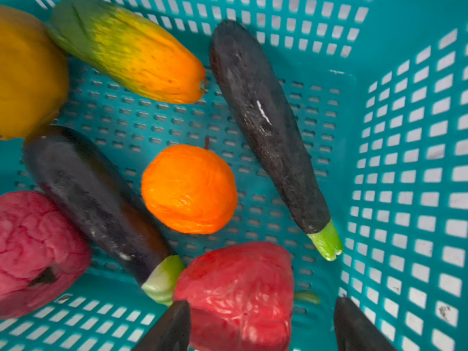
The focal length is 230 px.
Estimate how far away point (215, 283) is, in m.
0.128
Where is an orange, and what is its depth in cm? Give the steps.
Pixel: (187, 182)
Endpoints: (154, 159), (228, 221)
Span in the image = sqrt((228 - 154)**2 + (221 - 159)**2) = 97 px
Real span ~ 5.7 cm
Distance = focal length * real span / span in the image = 230 * 5.7 / 97 = 13.5 cm
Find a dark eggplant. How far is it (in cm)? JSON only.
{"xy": [76, 175], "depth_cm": 14.8}
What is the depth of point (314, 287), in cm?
17.4
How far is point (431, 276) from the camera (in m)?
0.103
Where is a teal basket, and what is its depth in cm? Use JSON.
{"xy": [425, 74], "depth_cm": 12.0}
